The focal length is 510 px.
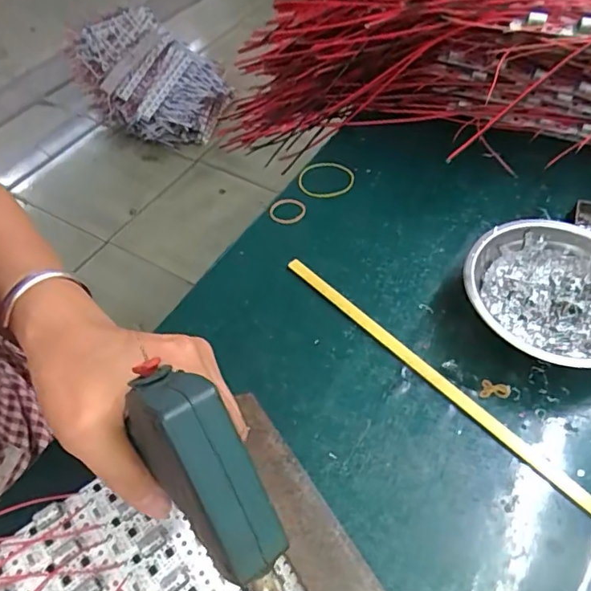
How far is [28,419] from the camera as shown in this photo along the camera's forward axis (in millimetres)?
421

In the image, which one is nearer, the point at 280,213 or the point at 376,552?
the point at 376,552

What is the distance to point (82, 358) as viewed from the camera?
25.7 cm

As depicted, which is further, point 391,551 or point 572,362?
point 572,362

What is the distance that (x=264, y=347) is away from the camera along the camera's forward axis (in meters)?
0.379

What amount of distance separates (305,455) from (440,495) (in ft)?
0.286

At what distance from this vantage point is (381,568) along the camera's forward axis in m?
0.283

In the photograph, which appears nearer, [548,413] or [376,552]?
[376,552]

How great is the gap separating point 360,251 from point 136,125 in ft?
5.222

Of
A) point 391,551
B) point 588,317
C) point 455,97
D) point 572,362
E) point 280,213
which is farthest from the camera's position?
point 455,97

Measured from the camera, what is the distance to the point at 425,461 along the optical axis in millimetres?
322

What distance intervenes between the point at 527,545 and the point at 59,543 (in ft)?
0.892

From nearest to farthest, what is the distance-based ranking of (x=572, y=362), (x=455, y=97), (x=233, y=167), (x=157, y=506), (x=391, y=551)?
(x=157, y=506) < (x=391, y=551) < (x=572, y=362) < (x=455, y=97) < (x=233, y=167)

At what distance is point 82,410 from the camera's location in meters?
0.235

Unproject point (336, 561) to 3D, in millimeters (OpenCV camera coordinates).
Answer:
(23, 146, 275)

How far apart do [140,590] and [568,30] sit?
1.605 feet

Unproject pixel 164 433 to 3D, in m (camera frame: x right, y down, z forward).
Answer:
(-0.050, 0.052, 0.195)

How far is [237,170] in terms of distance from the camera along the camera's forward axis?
1607mm

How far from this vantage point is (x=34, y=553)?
0.967 ft

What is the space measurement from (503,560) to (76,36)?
6.275ft

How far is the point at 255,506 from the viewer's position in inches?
7.98

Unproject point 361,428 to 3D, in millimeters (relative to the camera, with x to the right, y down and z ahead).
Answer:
(44, 89, 337)

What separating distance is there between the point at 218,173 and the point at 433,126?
1183mm
